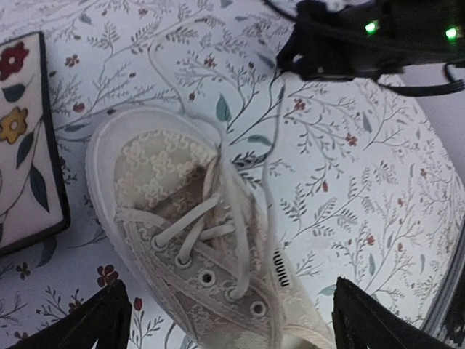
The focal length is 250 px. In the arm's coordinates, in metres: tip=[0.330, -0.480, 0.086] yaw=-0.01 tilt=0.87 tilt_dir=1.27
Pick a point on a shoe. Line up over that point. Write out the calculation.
Shoe: pixel (205, 234)
Going straight down, the gripper lands at: (213, 289)
Gap right in the image ~ -0.004 m
Gap up in the image ~ 0.030 m
Image right, in the arm's axes = (cos(yaw), sin(yaw)) = (cos(-0.01), sin(-0.01)) = (1.000, -0.010)
Image up, in the arm's axes = (-sin(yaw), cos(yaw)) = (0.010, 1.000)
Move = gap right * image right + gap up * image up = -0.004 * (1.000, -0.010) + 0.030 * (0.010, 1.000) = (-0.004, 0.030) m
Goal = tip + move = (0.330, -0.480) + (-0.004, 0.030) = (0.326, -0.450) m
Distance to move = sqrt((-0.004)**2 + 0.030**2) = 0.030 m
Already lined up (within 0.02 m)? 0.030 >= 0.02, so no
